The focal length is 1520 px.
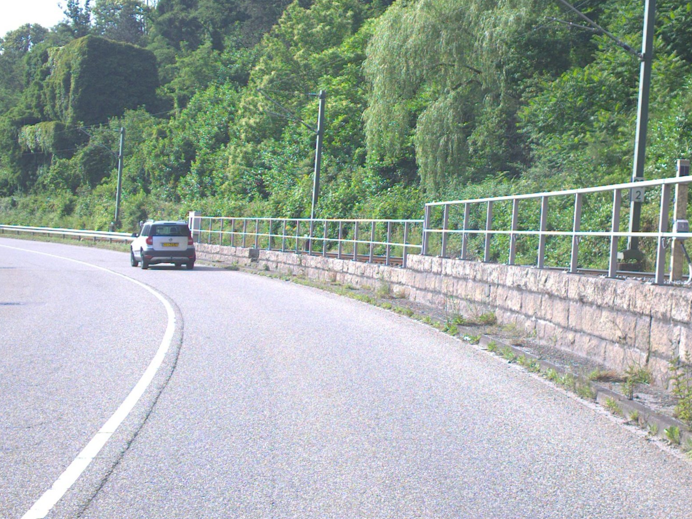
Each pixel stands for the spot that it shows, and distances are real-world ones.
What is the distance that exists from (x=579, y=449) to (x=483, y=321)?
40.5ft

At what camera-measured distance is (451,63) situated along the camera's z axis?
6263cm

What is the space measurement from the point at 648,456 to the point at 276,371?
6554 millimetres

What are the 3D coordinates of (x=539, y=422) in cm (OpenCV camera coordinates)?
(153, 129, 1204)

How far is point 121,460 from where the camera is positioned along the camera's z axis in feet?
32.8

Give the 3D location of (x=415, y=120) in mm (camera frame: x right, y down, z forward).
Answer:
(3026, -5965, 65373)

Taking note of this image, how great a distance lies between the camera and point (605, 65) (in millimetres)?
54324

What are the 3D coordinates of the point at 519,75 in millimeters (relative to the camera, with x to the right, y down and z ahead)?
(6853, -7165, 59555)

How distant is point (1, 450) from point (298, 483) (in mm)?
2475

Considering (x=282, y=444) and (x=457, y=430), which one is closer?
(x=282, y=444)

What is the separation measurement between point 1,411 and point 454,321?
39.3ft

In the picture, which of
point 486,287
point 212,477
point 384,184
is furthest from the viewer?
point 384,184

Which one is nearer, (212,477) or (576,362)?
(212,477)

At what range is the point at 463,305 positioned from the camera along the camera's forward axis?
22773mm

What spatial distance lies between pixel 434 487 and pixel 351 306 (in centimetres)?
2036

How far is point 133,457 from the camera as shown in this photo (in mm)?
10145

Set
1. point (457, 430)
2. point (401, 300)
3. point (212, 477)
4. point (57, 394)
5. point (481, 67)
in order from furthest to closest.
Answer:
1. point (481, 67)
2. point (401, 300)
3. point (57, 394)
4. point (457, 430)
5. point (212, 477)

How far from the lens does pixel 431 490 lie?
29.0 ft

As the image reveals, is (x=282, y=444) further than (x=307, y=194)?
No

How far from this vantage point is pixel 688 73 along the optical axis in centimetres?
4997

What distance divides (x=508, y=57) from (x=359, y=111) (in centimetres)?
1869

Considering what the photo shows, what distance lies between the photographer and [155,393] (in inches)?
556

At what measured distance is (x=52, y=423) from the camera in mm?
11819
